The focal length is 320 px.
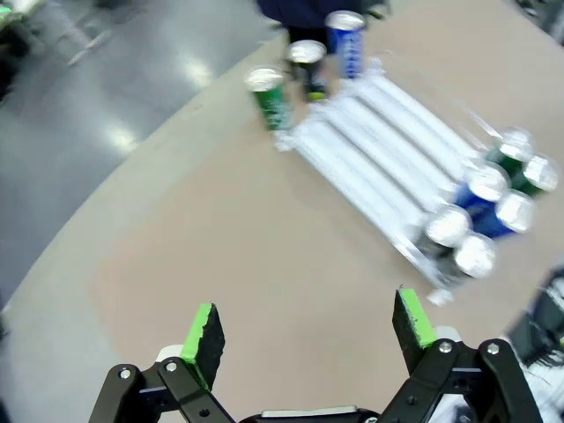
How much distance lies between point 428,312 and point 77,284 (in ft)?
5.695

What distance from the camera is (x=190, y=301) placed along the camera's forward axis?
20.10 inches

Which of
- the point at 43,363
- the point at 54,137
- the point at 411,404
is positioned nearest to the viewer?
the point at 411,404

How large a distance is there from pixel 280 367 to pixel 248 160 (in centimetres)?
35.3

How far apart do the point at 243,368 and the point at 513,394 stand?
1.498ft

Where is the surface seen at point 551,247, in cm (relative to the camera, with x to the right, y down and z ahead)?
(46.5, 5.5, 40.8)

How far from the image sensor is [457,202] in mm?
388

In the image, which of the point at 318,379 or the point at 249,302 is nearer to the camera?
the point at 318,379

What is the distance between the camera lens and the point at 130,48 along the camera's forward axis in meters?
2.130

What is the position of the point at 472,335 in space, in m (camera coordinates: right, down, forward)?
(0.294, 0.184, 0.406)

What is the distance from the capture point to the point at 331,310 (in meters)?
0.463

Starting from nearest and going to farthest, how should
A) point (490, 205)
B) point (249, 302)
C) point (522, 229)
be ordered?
point (522, 229) < point (490, 205) < point (249, 302)

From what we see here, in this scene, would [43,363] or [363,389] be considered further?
[43,363]

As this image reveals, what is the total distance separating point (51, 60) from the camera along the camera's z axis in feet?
8.060

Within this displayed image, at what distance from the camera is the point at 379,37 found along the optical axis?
1.917 ft

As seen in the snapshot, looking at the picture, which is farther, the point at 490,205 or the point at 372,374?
the point at 372,374

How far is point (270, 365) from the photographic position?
0.458 metres

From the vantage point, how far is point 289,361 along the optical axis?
45.4 cm

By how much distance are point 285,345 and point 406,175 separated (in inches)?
12.93

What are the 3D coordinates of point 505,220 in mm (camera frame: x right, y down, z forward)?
(263, 6, 311)

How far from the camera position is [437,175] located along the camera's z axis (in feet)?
1.567

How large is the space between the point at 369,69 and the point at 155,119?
160.2 centimetres

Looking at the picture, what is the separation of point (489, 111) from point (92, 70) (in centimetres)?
280.2
